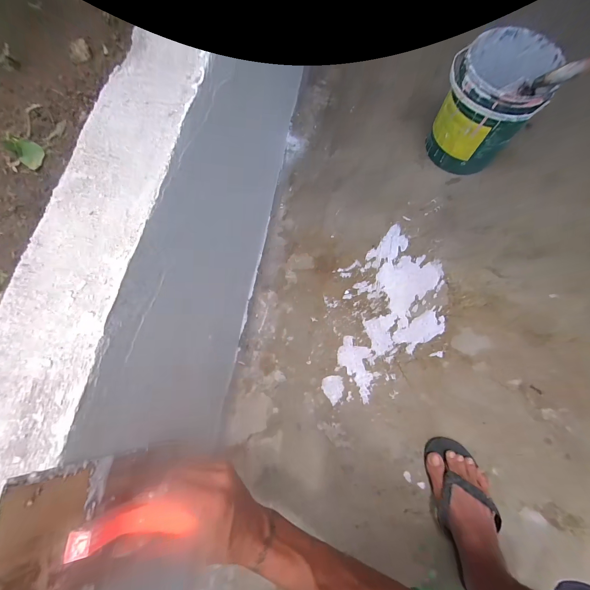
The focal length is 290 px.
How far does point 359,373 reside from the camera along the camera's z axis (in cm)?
57.9

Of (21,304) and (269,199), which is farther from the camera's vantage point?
(269,199)

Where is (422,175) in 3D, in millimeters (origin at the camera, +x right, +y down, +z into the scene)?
(303, -282, 670)

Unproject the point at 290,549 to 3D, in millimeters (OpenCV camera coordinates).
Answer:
(-4, 263, 301)

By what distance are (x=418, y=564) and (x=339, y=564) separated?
305 mm

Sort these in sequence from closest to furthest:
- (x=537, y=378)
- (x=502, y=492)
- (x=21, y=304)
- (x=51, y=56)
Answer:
(x=21, y=304) → (x=51, y=56) → (x=502, y=492) → (x=537, y=378)

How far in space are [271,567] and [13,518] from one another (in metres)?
0.224

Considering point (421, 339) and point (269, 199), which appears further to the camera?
point (269, 199)

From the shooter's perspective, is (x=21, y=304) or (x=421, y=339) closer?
(x=21, y=304)

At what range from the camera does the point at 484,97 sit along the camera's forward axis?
0.517m

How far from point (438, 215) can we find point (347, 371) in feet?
1.376

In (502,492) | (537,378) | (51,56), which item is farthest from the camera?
(537,378)

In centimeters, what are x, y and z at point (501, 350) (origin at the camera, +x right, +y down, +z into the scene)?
(42.5, 11.3, 58.1)

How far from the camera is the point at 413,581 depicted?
0.482 metres

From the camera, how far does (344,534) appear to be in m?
0.508

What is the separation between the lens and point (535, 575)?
1.561ft

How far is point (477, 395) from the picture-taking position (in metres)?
0.572

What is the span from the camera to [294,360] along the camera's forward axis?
592 mm

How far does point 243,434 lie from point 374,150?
27.60 inches

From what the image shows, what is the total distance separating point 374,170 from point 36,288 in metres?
0.666

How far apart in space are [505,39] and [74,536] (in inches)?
37.33

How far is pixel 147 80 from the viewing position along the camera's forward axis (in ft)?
1.010

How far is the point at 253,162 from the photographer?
61.8cm
